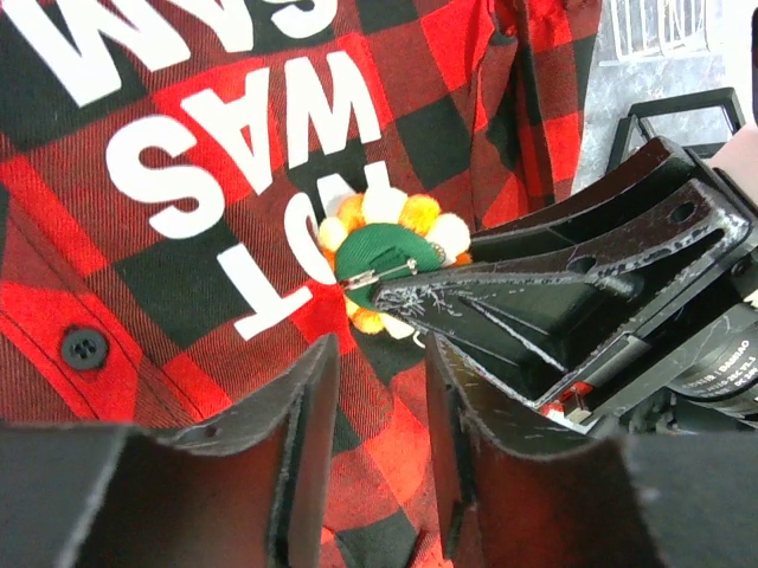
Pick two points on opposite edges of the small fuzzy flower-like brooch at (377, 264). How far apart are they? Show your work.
True span ~ 5.5 cm
Endpoints: (346, 304), (431, 198)
Apparent span = sqrt((431 - 346)**2 + (304 - 198)**2) = 136 px
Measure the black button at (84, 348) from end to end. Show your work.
True span ~ 1.2 cm
Endpoints: (84, 328), (84, 369)
Apparent span = 369 - 328 = 41 px
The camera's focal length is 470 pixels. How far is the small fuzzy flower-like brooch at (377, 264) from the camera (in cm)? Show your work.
Distance from the camera = focal length * true span / apparent span = 470 * 5.5 / 136 = 19.0 cm
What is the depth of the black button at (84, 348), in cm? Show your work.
Distance from the camera = focal length * true span / apparent span = 470 * 1.2 / 41 = 13.8 cm
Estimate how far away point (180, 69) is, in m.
0.144
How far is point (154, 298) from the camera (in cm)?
15.2
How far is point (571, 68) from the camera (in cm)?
27.0
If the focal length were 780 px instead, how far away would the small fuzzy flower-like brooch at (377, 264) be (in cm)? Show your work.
Distance from the camera = focal length * true span / apparent span = 780 * 5.5 / 136 = 31.5 cm
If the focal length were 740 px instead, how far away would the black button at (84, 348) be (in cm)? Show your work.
Distance from the camera = focal length * true span / apparent span = 740 * 1.2 / 41 = 21.7 cm
